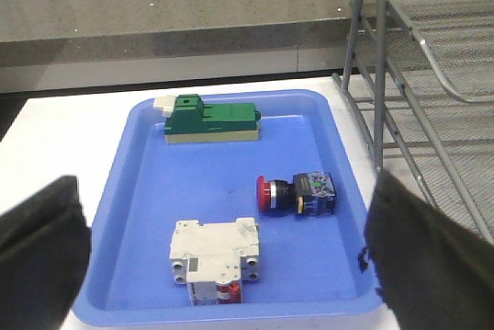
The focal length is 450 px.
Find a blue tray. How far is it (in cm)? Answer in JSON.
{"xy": [161, 183], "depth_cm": 51.4}
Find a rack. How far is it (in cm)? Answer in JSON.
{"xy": [465, 151], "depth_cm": 51.9}
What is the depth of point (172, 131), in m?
0.56
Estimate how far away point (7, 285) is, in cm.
7.5
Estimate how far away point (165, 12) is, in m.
0.70
